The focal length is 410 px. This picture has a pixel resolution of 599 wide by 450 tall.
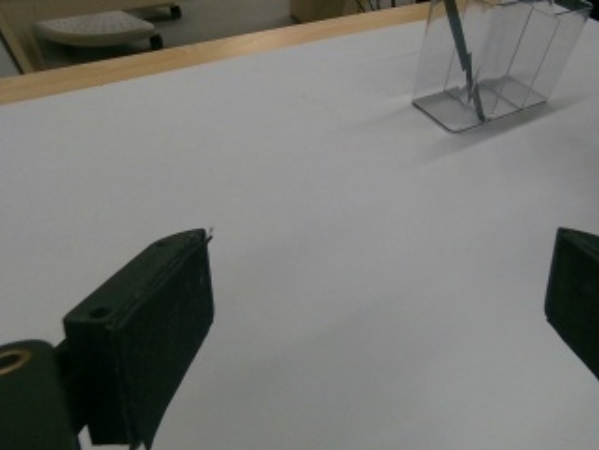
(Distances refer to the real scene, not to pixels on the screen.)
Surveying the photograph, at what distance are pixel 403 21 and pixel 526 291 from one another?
44.7cm

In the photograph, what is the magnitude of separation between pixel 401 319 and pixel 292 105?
220 millimetres

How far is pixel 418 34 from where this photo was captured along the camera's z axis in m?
0.466

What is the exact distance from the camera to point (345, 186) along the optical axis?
0.285 meters

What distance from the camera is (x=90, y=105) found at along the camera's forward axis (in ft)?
1.164

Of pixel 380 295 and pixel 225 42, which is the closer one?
pixel 380 295

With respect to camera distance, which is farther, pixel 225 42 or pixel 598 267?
pixel 225 42

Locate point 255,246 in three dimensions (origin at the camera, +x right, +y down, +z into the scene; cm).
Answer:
(-2.6, 1.3, 24.9)

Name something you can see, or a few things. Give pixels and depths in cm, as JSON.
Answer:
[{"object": "brush", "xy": [463, 57], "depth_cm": 29.0}, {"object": "organizer", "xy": [519, 64], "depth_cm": 30.4}]

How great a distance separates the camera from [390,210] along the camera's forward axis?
0.267m

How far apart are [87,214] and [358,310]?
0.595 feet

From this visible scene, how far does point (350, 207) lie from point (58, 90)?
0.320m

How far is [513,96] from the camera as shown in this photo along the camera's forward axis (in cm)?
33.1

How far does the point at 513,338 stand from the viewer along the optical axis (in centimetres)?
20.2

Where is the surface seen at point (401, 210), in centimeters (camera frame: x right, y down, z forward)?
(6.8, -0.9, 26.7)

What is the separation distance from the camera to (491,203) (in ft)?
0.890

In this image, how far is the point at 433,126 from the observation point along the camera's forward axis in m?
0.336

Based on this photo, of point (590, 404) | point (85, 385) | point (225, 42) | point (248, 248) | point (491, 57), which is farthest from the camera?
point (225, 42)
